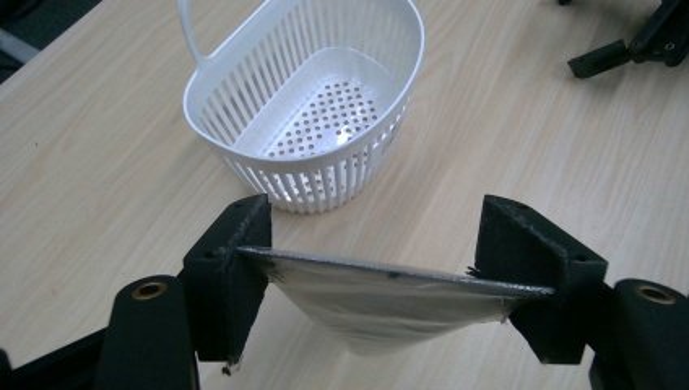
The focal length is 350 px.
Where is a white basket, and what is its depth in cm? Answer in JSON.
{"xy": [298, 91], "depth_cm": 30.9}
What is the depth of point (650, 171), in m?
0.284
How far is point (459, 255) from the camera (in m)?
0.263
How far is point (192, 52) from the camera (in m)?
0.199
